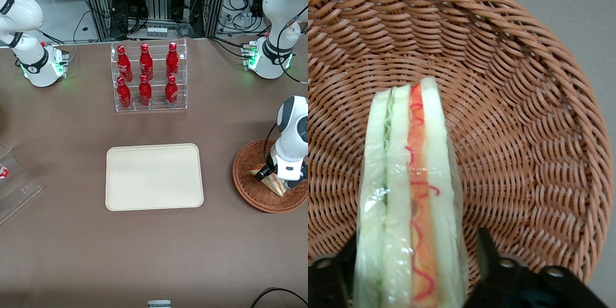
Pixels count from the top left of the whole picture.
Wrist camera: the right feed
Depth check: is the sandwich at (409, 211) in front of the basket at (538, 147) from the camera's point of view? Yes
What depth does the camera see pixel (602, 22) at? About 21.4 cm from the camera.
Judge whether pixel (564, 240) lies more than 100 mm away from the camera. Yes
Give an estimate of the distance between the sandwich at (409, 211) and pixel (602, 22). Somewhere around 21.8 cm.
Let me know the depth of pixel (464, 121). I'd say 20.7 cm.
